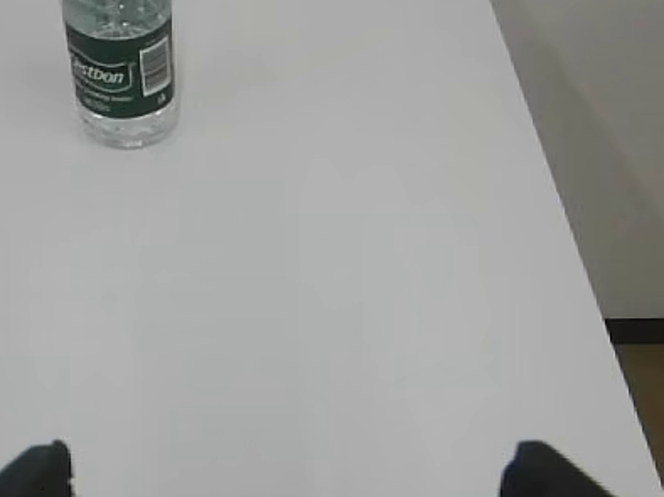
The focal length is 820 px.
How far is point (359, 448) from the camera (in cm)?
37.0
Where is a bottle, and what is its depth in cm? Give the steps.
Location: (120, 39)
Edges: (66, 38), (172, 31)
Size in pixels = sqrt((172 - 66)^2 + (38 - 31)^2) = 106 px
Physical size ≈ 5.3 cm
Depth = focal length * physical size / size in pixels = 820 * 5.3 / 106 = 41.0 cm
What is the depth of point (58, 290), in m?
0.41
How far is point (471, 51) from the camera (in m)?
0.55
